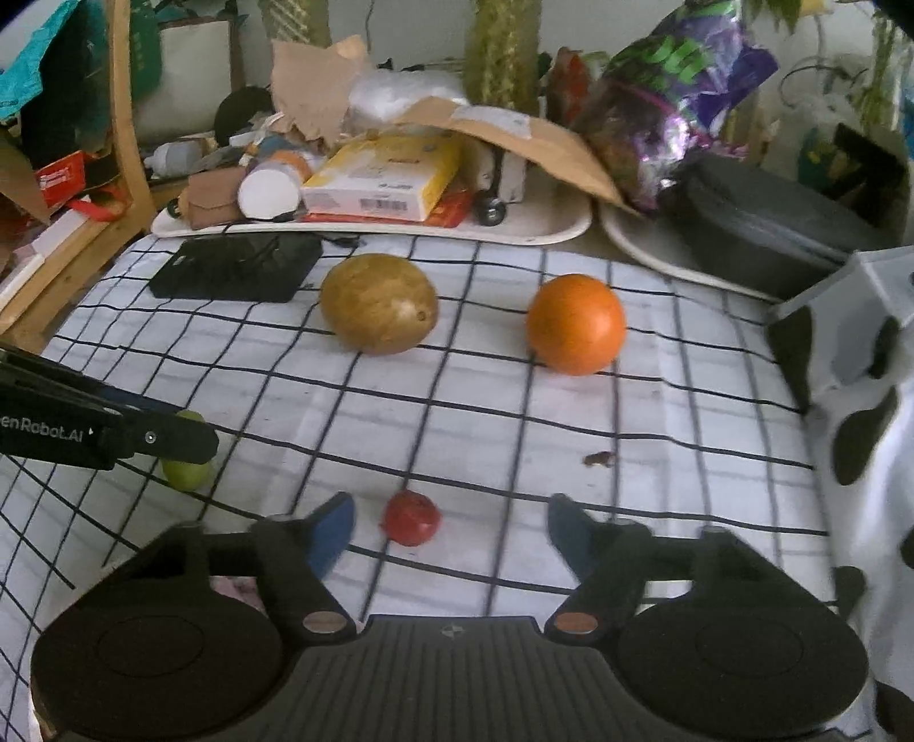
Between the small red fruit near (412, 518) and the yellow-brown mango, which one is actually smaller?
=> The small red fruit.
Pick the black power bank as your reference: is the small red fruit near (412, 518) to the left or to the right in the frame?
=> Right.
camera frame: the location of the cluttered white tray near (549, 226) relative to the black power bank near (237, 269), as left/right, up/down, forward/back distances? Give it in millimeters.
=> 234 mm right, 34 mm up and 19 mm forward.
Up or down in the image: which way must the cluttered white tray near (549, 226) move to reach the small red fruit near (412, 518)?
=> Down.
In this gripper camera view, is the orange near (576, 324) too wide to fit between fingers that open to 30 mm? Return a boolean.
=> True
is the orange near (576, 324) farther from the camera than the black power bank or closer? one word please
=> Closer.
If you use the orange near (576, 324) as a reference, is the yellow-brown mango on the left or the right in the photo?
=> Left.
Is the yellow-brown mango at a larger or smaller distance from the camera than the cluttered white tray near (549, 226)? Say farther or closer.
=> Closer.
